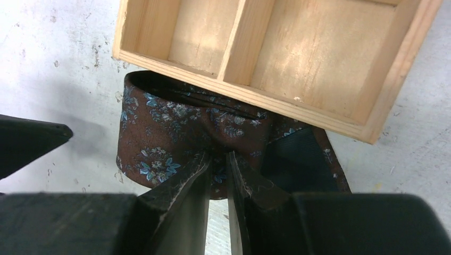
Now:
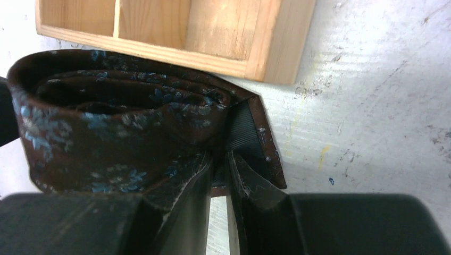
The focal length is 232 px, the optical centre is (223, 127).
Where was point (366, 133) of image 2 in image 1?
[414, 176]
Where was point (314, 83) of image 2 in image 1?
hidden
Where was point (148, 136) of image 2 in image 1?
moved
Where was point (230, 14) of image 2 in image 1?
[300, 60]
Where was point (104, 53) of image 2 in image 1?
[197, 89]
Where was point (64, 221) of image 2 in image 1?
on the gripper
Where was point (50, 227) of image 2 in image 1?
on the gripper
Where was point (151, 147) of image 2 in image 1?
moved
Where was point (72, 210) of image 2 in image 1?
on the gripper
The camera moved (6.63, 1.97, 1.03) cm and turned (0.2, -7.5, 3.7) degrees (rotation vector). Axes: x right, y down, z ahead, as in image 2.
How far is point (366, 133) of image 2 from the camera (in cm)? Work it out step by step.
Match in image 1: (414, 176)
Lens distortion: small
Corrected for the turn = (414, 176) rotated by (-0.2, 7.5, -3.7) degrees = (475, 168)
Parallax in x = 475 - 366 = 109 px
Pixels from centre = 475 - 223 = 252 px
Depth = (focal length * move right - pixels from centre * move ahead) / parallax = (232 * 6.63 - 252 * 1.03) / 109 = (1538.16 - 259.56) / 109 = 1278.6 / 109 = 11.7 cm
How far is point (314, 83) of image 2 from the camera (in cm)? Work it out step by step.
Match in image 1: hidden, so can't triangulate
Depth ≈ 12.3 cm
